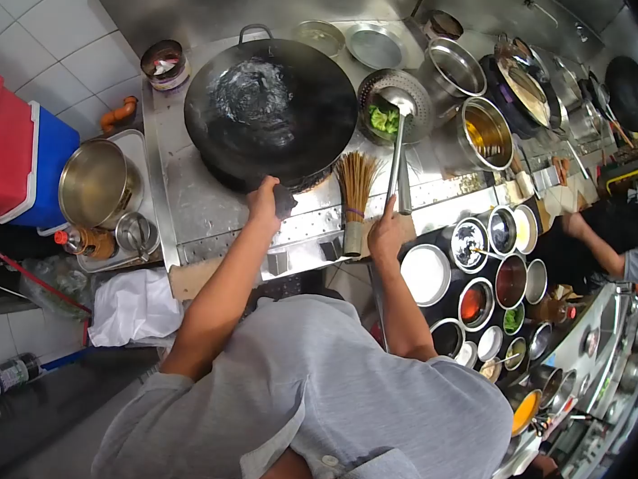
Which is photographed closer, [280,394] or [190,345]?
[280,394]

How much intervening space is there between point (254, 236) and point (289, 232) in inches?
11.43

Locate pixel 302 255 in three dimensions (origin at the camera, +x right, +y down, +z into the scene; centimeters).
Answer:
(-4.6, 4.2, 75.6)

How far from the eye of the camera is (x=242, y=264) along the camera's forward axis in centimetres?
47.4

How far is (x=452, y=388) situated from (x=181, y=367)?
13.25 inches

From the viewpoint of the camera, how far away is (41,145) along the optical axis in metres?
0.534

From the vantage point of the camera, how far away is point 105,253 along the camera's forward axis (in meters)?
0.632

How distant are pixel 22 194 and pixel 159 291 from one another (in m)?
0.761

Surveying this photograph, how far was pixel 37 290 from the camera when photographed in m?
0.832

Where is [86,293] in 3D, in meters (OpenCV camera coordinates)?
(-1.180, 0.316, 1.042)

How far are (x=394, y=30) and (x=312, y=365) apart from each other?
1.174m

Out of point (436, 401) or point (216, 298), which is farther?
point (216, 298)

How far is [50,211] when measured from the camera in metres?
0.595

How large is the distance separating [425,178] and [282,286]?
2.842 ft

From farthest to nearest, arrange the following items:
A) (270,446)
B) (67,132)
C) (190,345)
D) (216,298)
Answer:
(67,132), (216,298), (190,345), (270,446)

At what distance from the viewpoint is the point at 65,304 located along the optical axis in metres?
0.986

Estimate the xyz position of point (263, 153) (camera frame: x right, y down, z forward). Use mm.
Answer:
(-144, -230, 706)

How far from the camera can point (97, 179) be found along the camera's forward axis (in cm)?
64.0

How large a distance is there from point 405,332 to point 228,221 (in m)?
0.553

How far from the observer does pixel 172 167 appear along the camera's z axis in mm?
719

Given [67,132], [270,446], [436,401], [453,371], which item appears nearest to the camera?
[270,446]

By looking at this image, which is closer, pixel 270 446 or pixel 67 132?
pixel 270 446

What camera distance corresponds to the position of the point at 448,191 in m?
0.864
